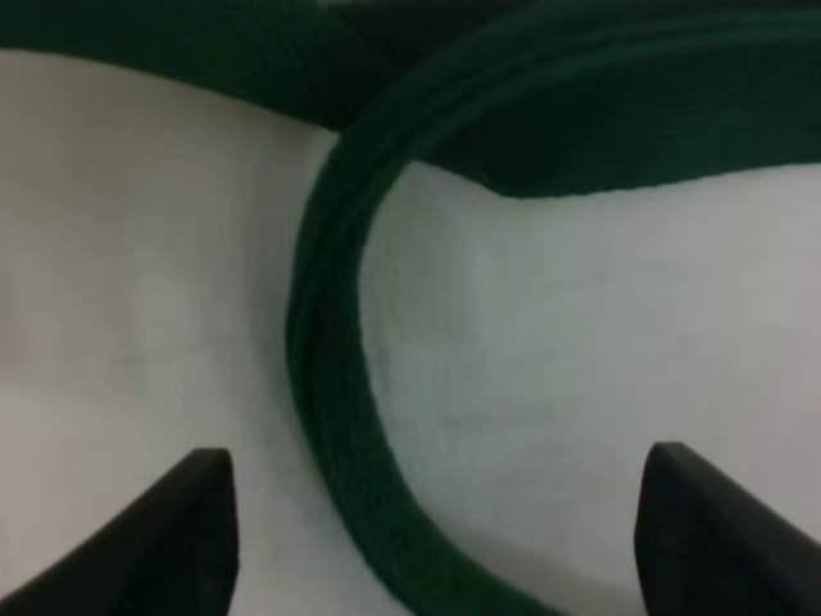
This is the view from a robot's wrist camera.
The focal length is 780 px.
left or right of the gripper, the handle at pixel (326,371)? left
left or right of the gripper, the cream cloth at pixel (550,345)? right
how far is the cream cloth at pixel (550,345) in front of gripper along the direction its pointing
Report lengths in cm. approx. 5.0 centimetres
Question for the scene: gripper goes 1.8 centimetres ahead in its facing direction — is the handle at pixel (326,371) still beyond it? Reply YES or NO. YES
